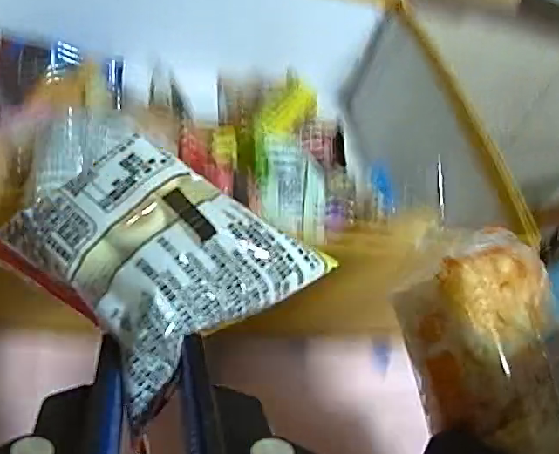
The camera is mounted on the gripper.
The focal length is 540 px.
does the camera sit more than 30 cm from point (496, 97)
Yes.
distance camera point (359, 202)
That's 35.2 cm.
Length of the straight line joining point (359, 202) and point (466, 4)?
About 27.5 cm apart.
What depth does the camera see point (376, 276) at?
I'd estimate 24.6 cm.
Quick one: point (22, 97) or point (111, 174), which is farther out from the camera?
Point (22, 97) is more distant.
